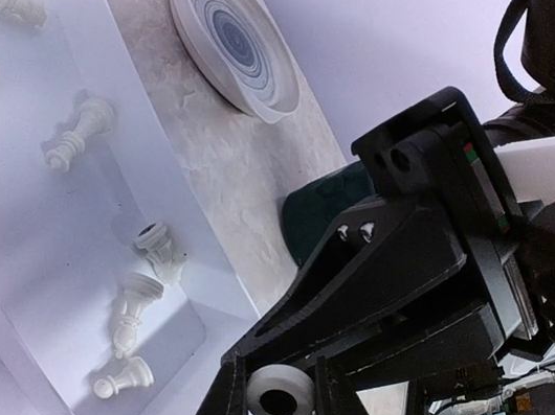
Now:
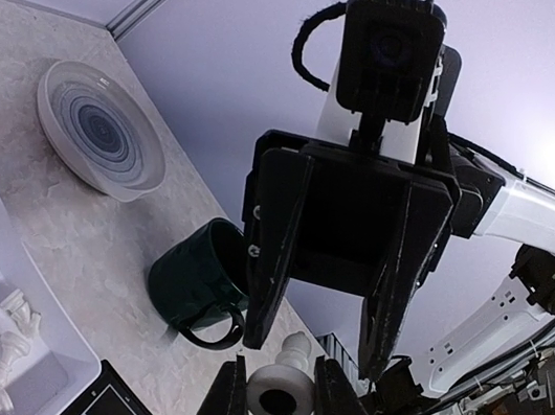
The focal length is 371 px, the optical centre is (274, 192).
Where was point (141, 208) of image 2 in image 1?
[273, 132]
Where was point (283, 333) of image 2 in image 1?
hidden
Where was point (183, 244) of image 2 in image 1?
[332, 179]
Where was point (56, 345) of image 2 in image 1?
[195, 292]
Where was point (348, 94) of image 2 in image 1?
moved
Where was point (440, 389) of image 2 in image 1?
[520, 372]
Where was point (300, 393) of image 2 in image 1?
on the gripper
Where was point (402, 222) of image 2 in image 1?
moved
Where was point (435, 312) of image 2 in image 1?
hidden
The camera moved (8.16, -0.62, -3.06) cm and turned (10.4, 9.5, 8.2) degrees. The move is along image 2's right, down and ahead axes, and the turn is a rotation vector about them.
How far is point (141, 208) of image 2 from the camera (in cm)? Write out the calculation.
Same point in image 1: (273, 132)
Lens distortion: too large to triangulate
Depth by eye ≈ 39.4 cm
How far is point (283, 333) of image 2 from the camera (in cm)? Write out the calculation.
Same point in image 1: hidden, so can't triangulate
Depth by eye ≈ 51.8 cm
